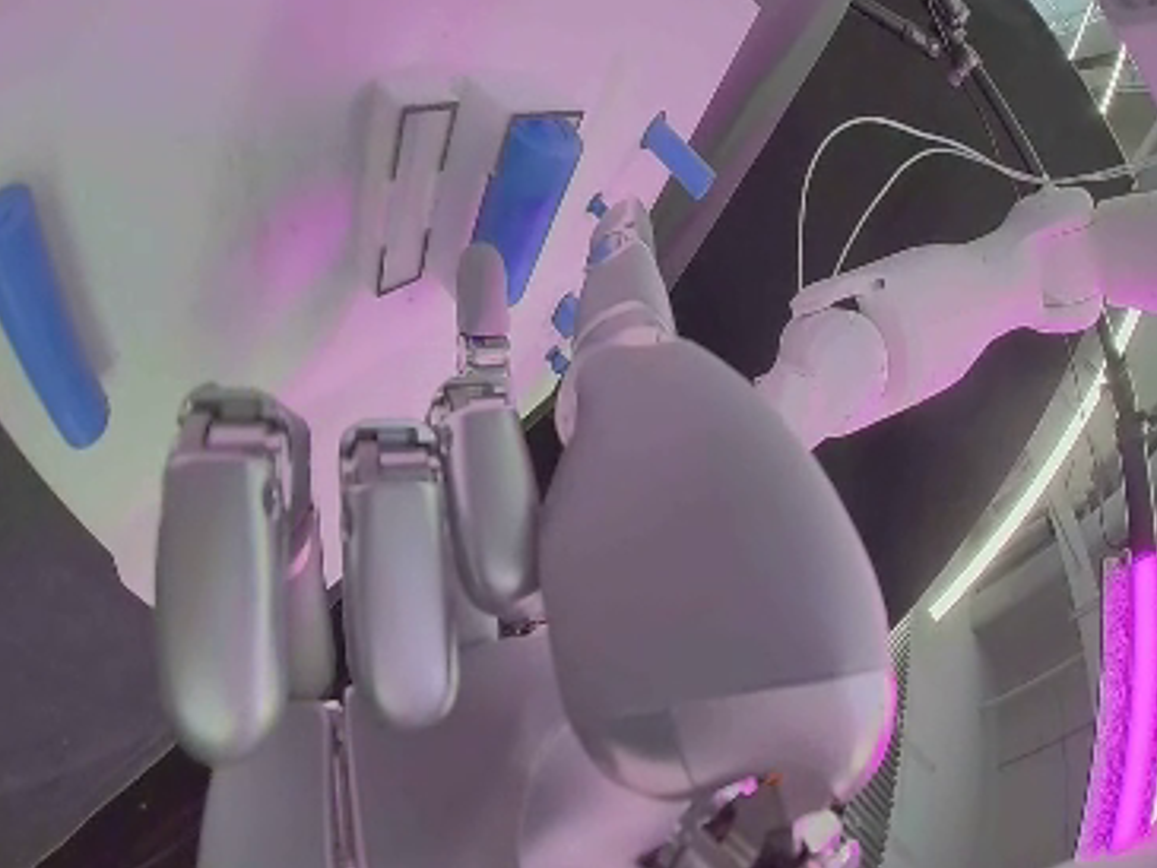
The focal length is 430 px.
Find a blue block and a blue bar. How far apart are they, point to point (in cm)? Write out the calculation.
Blue block: at (540, 156), depth ≈ 12.7 cm
Blue bar: at (660, 140), depth ≈ 21.8 cm
Offset across the image ≈ 7.8 cm
Depth offset = 21.8 − 12.7 = 9.1 cm
Total distance = √(offset across the image² + depth offset²) = √(7.8² + 9.1²) = 12.0 cm
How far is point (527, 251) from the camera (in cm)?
15.3
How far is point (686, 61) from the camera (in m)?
0.217
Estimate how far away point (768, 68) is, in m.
0.359
